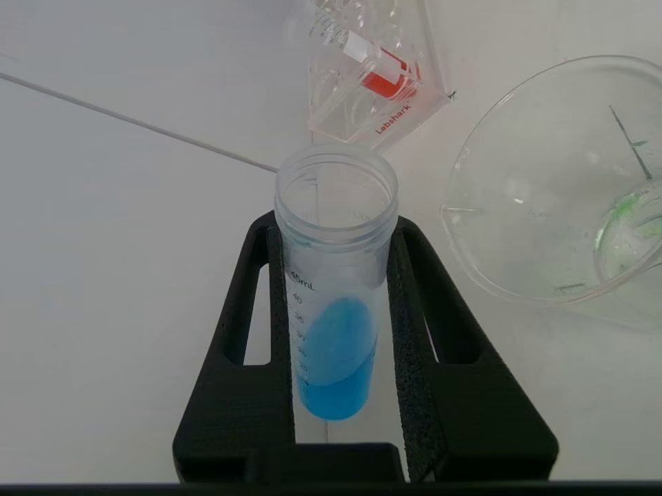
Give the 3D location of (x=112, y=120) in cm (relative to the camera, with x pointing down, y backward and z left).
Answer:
(-10.3, -34.3, 17.6)

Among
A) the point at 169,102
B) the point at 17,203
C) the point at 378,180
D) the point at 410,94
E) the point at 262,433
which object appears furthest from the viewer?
the point at 169,102

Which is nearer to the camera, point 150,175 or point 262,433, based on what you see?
point 262,433

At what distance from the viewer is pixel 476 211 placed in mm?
205

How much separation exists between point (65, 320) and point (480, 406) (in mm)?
280

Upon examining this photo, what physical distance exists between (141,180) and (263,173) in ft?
0.39

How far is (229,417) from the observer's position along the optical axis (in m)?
0.07

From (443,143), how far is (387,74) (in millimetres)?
71

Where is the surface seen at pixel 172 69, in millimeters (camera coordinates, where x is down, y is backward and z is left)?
(-165, -398, 147)

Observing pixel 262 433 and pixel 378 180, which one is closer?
pixel 262 433

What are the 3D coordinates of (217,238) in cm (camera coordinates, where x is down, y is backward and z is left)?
(-0.8, -36.1, 9.4)

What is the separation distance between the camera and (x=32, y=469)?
0.775ft

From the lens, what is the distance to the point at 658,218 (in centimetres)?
21.3

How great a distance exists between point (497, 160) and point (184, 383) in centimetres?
24.3

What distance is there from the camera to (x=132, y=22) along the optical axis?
390 mm

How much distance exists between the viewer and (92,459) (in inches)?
10.02

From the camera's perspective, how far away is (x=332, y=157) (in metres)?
0.12

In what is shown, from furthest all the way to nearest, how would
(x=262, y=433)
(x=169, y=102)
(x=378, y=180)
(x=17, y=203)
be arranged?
(x=169, y=102), (x=17, y=203), (x=378, y=180), (x=262, y=433)

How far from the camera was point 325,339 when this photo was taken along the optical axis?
0.439 ft

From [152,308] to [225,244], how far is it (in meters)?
0.08

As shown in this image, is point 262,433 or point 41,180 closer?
point 262,433

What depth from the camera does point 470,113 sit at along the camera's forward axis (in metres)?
0.34

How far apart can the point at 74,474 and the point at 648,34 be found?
400 mm
